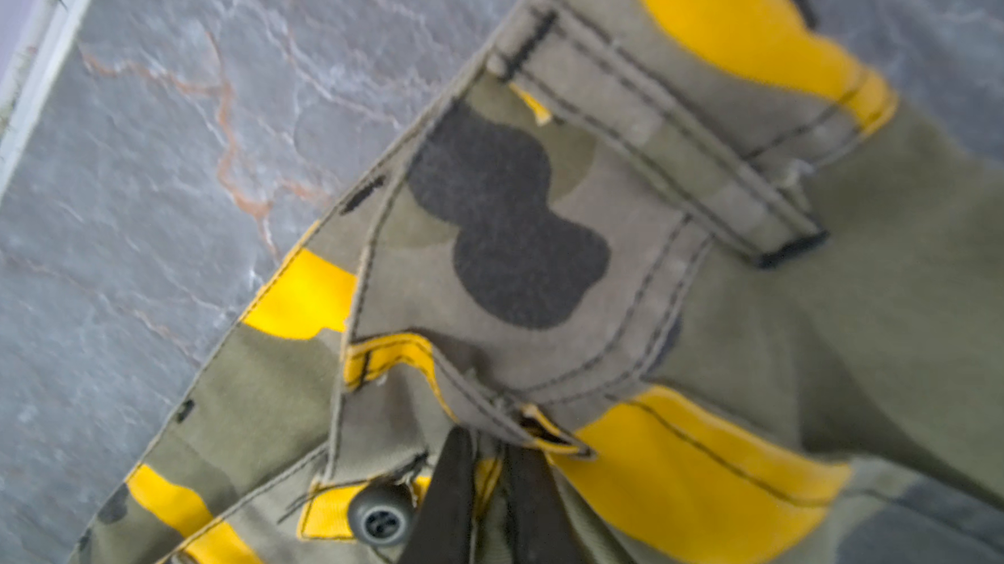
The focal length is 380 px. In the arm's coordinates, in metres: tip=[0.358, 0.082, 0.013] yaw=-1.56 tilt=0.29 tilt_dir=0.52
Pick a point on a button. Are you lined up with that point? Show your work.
Button: at (379, 510)
Going straight down, the gripper lands at: (477, 453)
Gap right in the picture ~ -0.023 m
Gap up in the picture ~ -0.012 m
Picture right, in the arm's axes = (cos(yaw), sin(yaw)) = (cos(-1.56), sin(-1.56)) = (0.011, -1.000)
Picture up, in the arm's axes = (-sin(yaw), cos(yaw)) = (1.000, 0.011)
Move = gap right * picture right + gap up * picture up = -0.023 * (0.011, -1.000) + (-0.012) * (1.000, 0.011) = (-0.012, 0.023) m
Goal = tip + move = (0.358, 0.082) + (-0.012, 0.023) = (0.346, 0.105) m
Distance to move = sqrt((-0.012)**2 + 0.023**2) = 0.026 m
Lined up (within 0.02 m)? 0.026 >= 0.02, so no
